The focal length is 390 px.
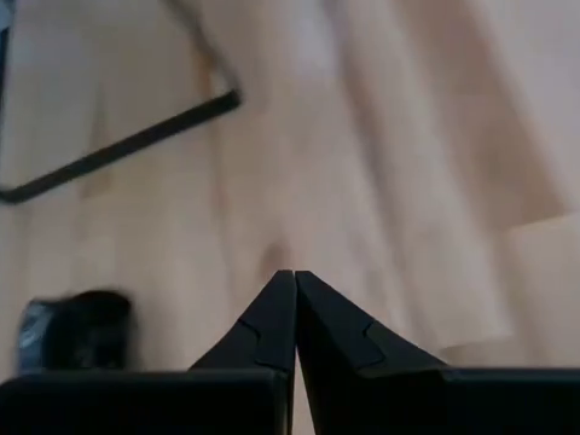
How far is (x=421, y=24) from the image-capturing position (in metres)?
0.25

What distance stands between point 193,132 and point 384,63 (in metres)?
0.14

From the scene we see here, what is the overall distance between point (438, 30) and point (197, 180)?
0.593 feet

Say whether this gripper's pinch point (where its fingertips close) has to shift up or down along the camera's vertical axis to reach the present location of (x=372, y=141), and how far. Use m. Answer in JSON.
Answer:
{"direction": "up", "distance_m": 0.064}

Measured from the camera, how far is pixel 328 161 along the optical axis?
0.24 meters

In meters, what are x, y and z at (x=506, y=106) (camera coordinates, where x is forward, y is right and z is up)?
(0.221, 0.117, 0.060)

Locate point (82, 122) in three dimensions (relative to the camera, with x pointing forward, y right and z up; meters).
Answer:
(0.324, -0.179, 0.082)

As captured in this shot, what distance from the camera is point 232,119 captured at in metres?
0.28

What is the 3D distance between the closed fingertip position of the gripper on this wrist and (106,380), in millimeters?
79

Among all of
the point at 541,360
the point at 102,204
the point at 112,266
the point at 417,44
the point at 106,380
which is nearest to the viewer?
the point at 106,380

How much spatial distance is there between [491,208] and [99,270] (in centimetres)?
25.2

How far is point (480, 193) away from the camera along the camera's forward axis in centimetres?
21.2

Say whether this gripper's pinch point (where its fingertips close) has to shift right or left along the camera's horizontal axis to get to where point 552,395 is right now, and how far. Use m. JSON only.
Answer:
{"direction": "right", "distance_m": 0.022}

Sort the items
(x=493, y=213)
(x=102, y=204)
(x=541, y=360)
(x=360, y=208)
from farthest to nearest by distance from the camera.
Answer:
1. (x=102, y=204)
2. (x=360, y=208)
3. (x=493, y=213)
4. (x=541, y=360)

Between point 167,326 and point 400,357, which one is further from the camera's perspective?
point 167,326

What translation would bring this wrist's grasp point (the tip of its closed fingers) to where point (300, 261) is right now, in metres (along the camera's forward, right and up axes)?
(0.120, 0.003, -0.007)

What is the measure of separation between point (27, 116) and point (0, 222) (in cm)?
10.5

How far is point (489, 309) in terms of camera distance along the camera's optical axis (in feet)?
0.64

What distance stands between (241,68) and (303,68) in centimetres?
4.9

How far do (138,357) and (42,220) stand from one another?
150mm

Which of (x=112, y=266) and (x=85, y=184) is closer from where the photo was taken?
(x=112, y=266)

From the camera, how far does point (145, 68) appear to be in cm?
31.9

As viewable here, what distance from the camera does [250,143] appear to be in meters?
0.27

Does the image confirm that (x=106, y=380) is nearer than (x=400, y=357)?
Yes

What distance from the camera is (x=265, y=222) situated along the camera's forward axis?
0.24m

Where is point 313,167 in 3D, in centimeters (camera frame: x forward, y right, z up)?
(24.5, 1.4, 3.1)

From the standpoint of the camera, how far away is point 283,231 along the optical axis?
23.9cm
